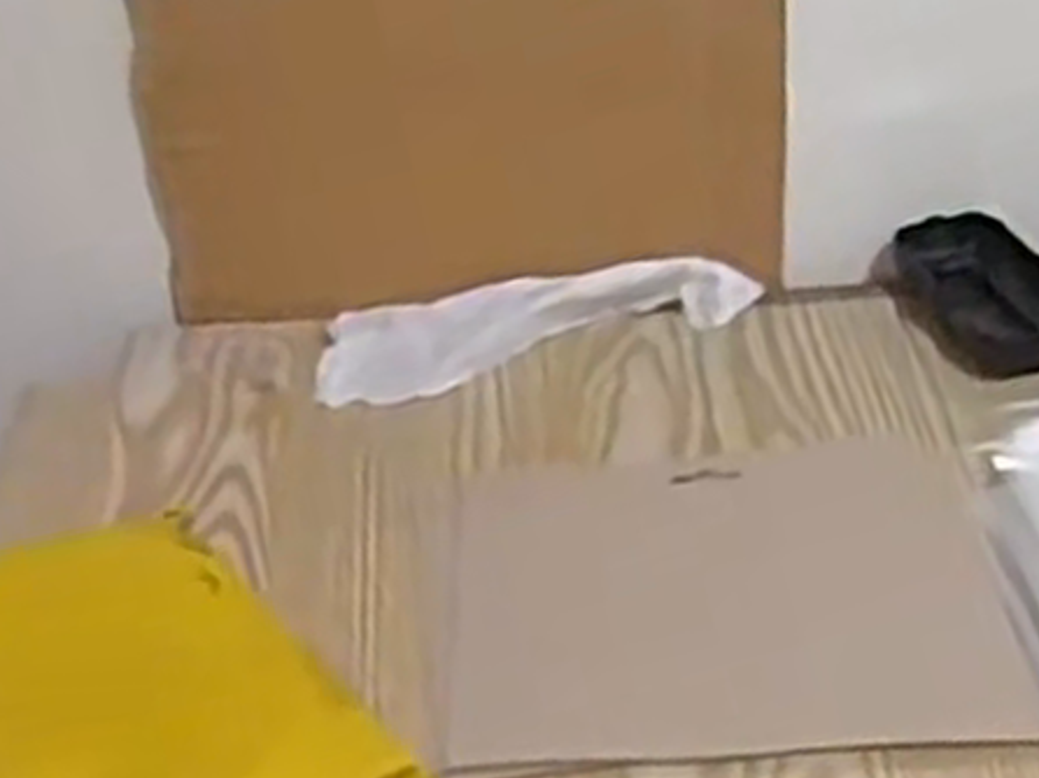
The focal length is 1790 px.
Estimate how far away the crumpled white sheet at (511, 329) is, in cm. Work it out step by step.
Endpoints: (315, 371), (757, 281)
Physical span: about 20.0 cm
Apparent span = sqrt((757 - 315)^2 + (371 - 281)^2) = 451 px
Depth = focal length * physical span / apparent span = 1790 * 20.0 / 451 = 79.4 cm
